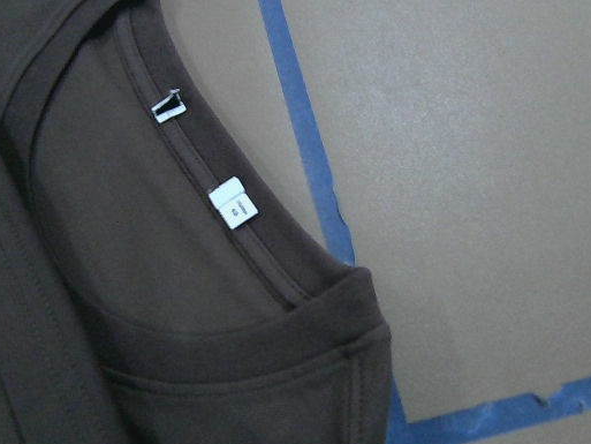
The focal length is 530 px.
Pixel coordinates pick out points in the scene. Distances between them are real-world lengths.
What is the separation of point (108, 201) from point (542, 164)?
0.563 feet

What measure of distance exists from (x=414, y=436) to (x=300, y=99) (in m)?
0.137

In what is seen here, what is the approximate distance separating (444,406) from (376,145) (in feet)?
0.331

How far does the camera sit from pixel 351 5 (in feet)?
0.796

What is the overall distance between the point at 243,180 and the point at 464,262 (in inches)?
3.54

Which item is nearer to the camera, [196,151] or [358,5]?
[196,151]

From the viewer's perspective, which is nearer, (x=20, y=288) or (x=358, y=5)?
(x=20, y=288)

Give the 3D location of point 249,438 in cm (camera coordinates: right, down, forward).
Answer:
(-1.5, 7.2, 17.8)

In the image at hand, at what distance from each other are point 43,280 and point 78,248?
0.018 metres

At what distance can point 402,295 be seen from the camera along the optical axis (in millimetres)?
191

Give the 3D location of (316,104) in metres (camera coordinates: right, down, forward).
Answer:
(0.009, -0.050, 0.224)

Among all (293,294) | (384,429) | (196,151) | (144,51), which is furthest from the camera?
(144,51)

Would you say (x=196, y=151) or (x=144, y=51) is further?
(x=144, y=51)

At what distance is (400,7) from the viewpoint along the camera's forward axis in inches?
9.46

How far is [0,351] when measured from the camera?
187mm

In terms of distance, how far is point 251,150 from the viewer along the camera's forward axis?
21.8 cm

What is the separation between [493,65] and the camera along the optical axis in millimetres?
225

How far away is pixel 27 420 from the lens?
17.7 cm

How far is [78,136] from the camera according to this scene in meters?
0.226

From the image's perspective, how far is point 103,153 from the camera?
0.222m

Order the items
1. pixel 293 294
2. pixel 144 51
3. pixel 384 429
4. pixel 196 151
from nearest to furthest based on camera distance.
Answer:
pixel 384 429, pixel 293 294, pixel 196 151, pixel 144 51

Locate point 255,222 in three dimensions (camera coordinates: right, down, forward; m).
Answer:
(-0.015, 0.000, 0.205)

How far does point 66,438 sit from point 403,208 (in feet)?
0.461
